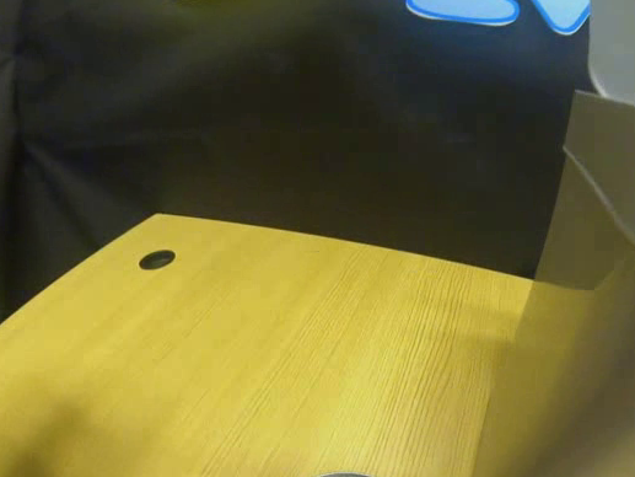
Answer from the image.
estimated depth of pixel (150, 293): 0.473 m
farther item, pixel (30, 422) vs pixel (415, 155): pixel (415, 155)
pixel (295, 209) vs pixel (328, 341) farther: pixel (295, 209)
